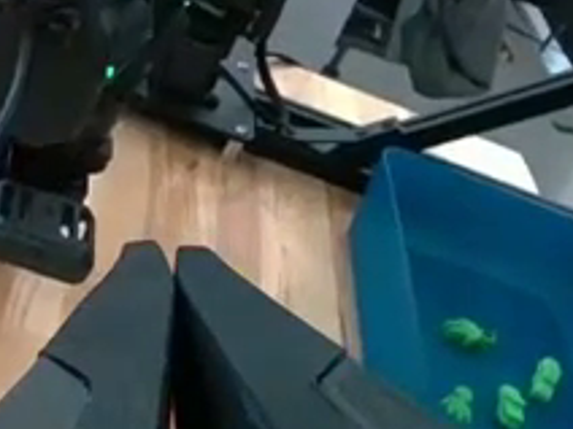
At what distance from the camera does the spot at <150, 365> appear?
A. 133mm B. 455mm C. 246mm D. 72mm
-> D. 72mm
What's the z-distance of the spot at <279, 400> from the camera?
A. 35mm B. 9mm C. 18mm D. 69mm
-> D. 69mm
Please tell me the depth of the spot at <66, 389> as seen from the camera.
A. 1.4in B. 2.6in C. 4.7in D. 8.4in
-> B. 2.6in
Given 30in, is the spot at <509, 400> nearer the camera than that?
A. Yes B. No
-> A. Yes
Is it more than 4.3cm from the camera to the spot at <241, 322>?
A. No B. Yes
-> B. Yes
